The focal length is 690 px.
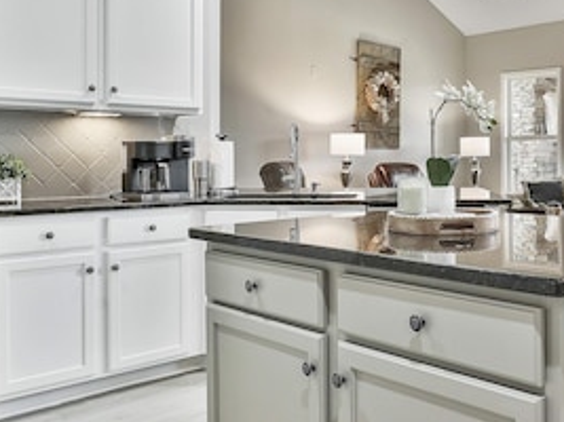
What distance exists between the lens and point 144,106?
3.74 m

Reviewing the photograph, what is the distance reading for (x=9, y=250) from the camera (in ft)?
10.1

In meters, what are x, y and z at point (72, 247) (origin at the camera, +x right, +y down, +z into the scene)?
(-0.90, 0.15, 3.24)

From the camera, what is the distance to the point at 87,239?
10.8 feet

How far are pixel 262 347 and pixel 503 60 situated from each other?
7.51m

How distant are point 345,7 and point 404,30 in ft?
3.18

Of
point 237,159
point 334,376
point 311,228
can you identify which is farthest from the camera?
point 237,159

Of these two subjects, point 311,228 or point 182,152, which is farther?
point 182,152

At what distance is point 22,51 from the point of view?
3.34 m

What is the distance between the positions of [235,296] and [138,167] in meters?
1.96

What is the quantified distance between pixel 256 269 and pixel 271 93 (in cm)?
533

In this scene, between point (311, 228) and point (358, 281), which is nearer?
point (358, 281)

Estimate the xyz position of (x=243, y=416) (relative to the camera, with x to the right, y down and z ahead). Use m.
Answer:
(-0.09, 0.55, 1.95)

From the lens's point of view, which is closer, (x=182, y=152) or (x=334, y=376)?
(x=334, y=376)

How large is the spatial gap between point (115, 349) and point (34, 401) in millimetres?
378

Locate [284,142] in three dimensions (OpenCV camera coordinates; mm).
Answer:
(43, -713, 7130)

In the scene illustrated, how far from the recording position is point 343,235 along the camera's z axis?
71.4 inches

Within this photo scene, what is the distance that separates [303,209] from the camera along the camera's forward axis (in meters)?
3.76

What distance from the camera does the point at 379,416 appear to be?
151 centimetres

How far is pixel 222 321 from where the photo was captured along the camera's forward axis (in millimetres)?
2004

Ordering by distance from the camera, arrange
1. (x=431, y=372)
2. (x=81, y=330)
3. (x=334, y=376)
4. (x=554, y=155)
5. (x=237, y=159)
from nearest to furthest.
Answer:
(x=431, y=372) → (x=334, y=376) → (x=81, y=330) → (x=237, y=159) → (x=554, y=155)

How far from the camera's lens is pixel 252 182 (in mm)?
6979

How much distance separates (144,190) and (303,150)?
3.69 meters
